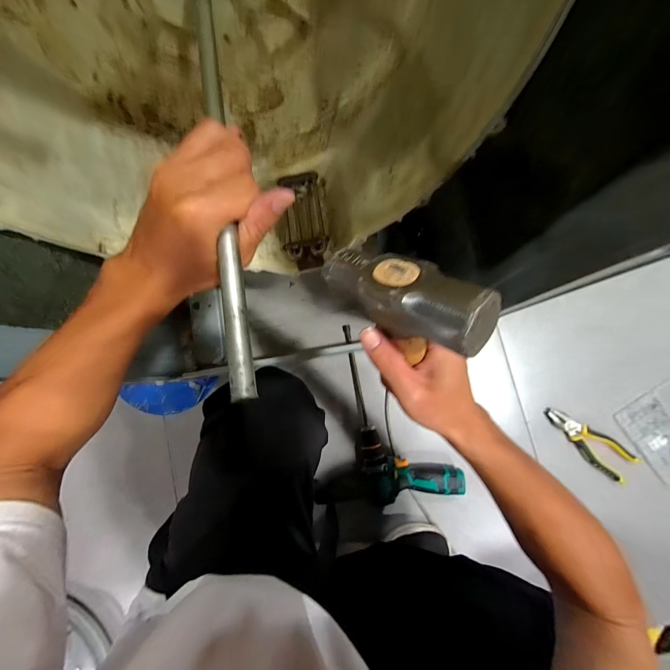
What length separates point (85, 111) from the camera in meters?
0.396

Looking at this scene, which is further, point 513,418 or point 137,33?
point 513,418

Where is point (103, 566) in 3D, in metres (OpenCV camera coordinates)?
(-0.516, 0.516, 0.657)

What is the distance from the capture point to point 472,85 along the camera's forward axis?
0.954 ft

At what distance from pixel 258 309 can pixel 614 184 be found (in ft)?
2.040

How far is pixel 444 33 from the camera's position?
1.047ft

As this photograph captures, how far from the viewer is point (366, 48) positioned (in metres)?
0.412

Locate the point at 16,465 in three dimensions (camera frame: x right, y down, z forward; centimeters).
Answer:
(-23.3, 9.5, 21.6)

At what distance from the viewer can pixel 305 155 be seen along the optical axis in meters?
0.498

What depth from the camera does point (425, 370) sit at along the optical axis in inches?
8.55

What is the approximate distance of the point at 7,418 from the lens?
213 millimetres

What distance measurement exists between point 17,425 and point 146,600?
318 mm

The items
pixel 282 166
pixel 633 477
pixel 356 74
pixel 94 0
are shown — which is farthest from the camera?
pixel 633 477

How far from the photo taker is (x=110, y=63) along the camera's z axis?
0.376 m

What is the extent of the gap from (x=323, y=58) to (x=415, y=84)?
143 millimetres

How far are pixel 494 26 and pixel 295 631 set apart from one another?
52.5 centimetres

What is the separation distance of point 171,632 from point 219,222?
27.4 cm

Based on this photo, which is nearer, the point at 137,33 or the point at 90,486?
the point at 137,33

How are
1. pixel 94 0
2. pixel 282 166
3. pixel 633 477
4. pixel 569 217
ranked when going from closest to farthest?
pixel 569 217 → pixel 94 0 → pixel 282 166 → pixel 633 477

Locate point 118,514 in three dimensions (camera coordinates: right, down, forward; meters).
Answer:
(-0.506, 0.420, 0.689)

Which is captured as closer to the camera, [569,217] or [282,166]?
[569,217]

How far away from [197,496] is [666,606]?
100.2cm

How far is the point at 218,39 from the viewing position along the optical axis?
35.8 centimetres
